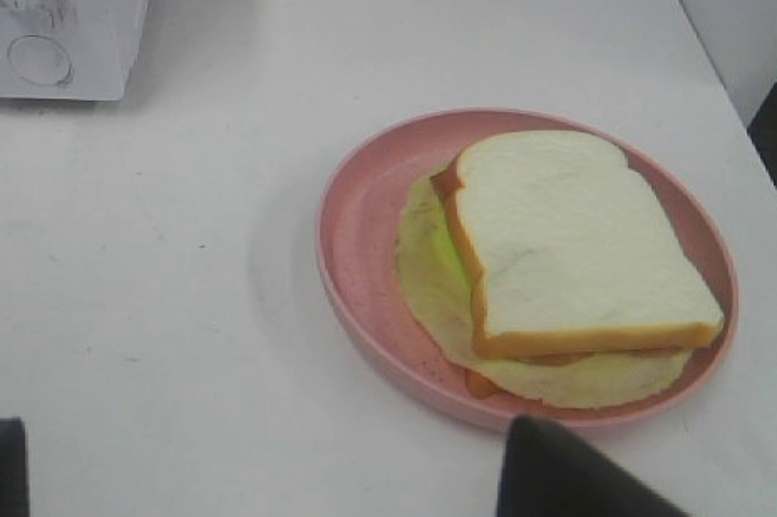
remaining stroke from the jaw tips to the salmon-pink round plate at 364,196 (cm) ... 35.2
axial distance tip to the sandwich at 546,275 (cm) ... 25.6
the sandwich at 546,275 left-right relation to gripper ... right
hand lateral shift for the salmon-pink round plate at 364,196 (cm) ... right by 6.3
